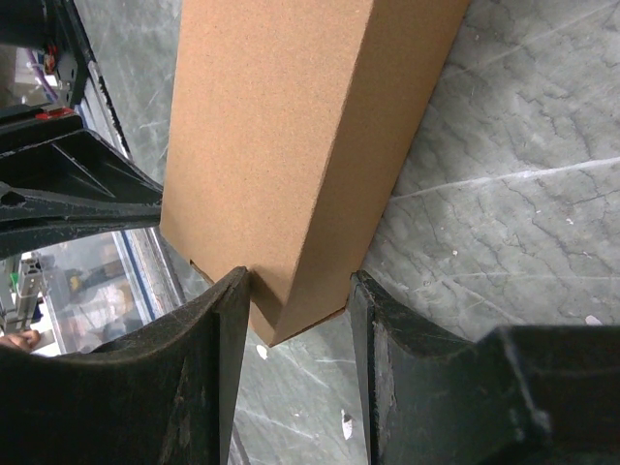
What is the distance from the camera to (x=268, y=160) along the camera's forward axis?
0.130 meters

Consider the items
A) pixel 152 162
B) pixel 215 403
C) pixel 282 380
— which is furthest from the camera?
pixel 152 162

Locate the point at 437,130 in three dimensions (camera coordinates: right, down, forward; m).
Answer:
(0.045, -0.037, 0.142)

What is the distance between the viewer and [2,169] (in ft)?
0.632

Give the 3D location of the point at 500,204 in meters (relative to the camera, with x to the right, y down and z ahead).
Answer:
(0.063, -0.009, 0.131)

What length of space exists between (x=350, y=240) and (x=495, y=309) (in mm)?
59

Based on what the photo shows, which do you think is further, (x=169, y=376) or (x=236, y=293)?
(x=236, y=293)

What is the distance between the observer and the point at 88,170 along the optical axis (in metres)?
0.217

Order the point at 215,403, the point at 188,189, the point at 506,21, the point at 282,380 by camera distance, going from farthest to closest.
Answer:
the point at 282,380 > the point at 188,189 > the point at 506,21 > the point at 215,403

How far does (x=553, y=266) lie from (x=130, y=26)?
0.340 m

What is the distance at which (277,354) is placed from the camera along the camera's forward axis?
0.758 ft

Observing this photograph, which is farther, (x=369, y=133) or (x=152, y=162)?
(x=152, y=162)

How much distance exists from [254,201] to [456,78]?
84 mm

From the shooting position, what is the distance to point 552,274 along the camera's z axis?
0.123 metres

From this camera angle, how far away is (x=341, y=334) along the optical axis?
0.629ft

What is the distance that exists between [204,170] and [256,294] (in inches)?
2.19

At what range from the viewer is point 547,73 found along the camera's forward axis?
11.5 centimetres

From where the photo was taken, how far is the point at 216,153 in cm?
15.0

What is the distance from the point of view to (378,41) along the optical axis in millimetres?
103

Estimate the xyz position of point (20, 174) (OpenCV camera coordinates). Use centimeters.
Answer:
(-15.9, -2.9, 20.2)

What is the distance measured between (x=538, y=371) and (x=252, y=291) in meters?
0.123

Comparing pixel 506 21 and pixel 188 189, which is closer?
pixel 506 21

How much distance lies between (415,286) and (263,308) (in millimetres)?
63
